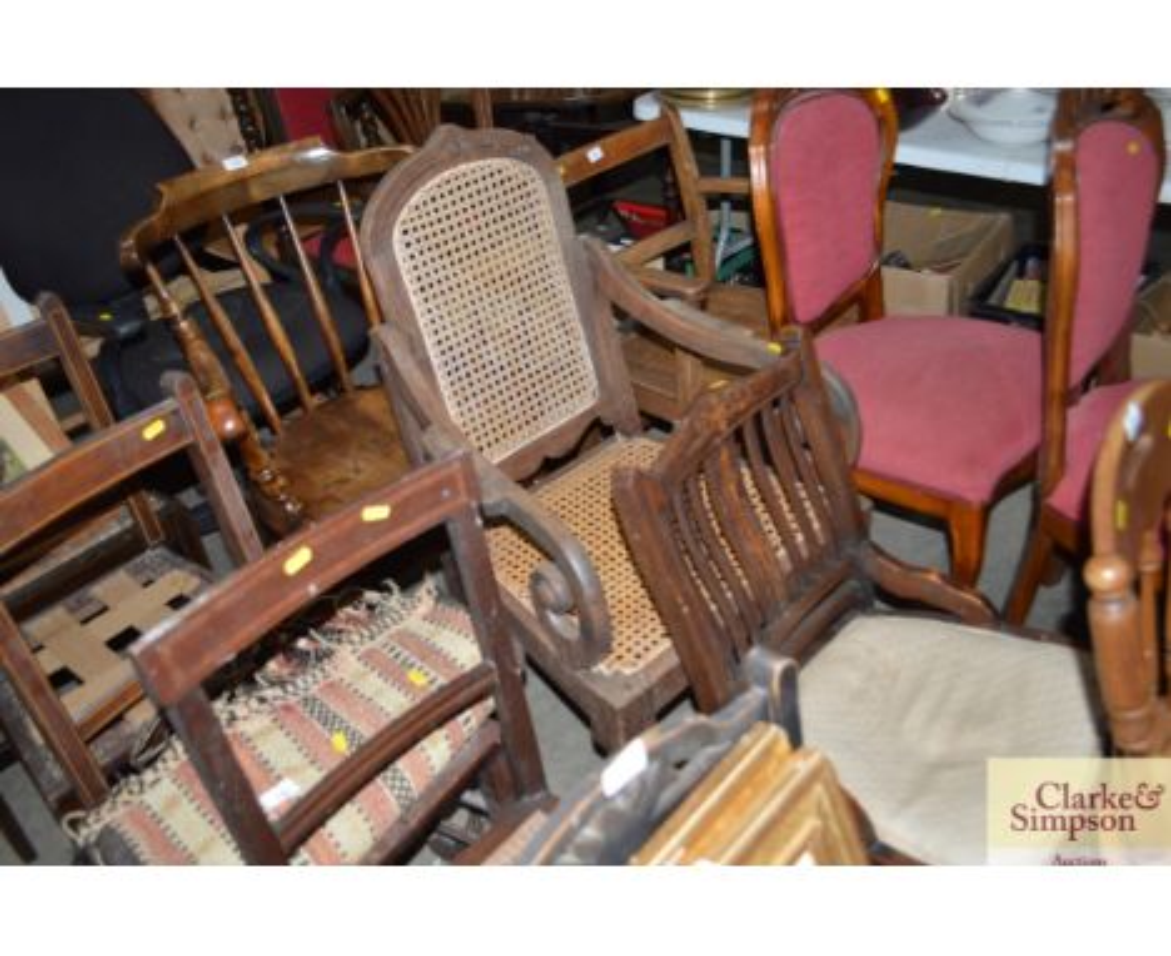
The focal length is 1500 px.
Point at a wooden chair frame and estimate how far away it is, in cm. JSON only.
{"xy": [504, 494], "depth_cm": 192.4}
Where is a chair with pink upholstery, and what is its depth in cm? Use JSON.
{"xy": [892, 361], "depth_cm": 235.5}
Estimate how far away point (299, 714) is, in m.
1.867
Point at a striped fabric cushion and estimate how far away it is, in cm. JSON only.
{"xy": [309, 737], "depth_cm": 184.1}
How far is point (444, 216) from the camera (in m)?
2.073
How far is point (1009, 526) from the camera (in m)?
2.664
